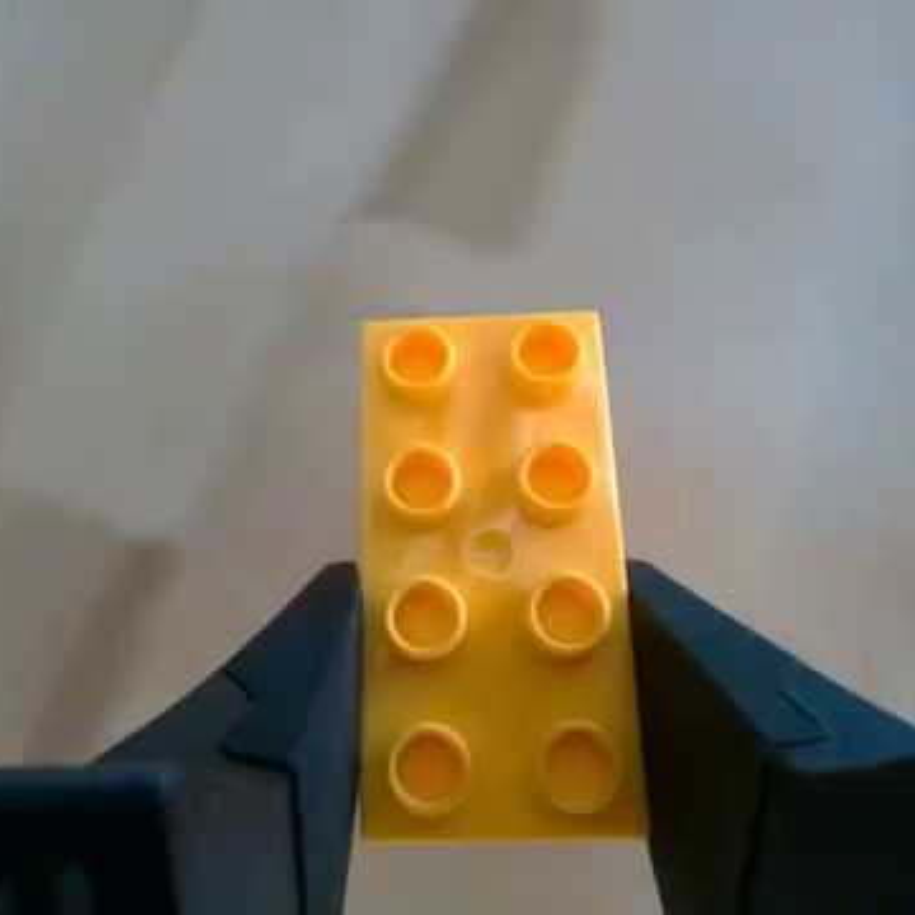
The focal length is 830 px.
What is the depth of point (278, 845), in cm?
6.1
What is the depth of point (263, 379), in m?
0.15
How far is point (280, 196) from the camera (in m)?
0.16
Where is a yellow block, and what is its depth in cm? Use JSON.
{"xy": [499, 715], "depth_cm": 8.8}
